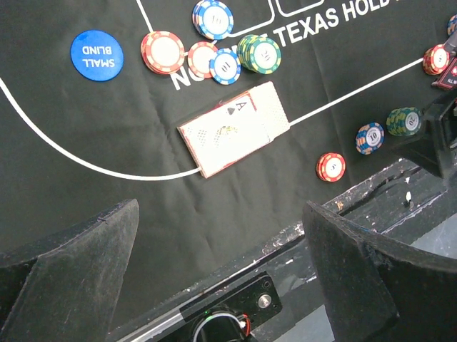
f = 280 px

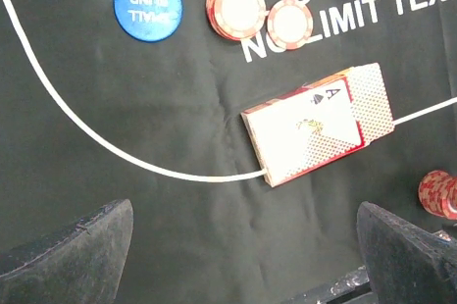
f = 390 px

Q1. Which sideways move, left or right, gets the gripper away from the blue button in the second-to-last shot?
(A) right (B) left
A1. (A)

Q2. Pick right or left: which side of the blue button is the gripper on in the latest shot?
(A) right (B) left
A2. (A)

